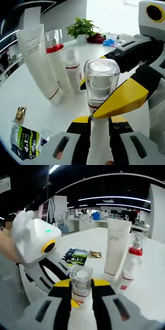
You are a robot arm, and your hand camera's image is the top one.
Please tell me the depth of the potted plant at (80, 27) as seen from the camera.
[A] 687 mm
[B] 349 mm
[A] 687 mm

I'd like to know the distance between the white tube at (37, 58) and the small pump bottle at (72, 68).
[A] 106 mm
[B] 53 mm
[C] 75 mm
[C] 75 mm

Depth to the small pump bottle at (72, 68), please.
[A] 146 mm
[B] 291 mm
[A] 146 mm

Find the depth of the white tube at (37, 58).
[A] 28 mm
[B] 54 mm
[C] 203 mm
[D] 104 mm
[D] 104 mm

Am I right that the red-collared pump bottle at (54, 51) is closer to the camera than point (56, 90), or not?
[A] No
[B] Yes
[B] Yes

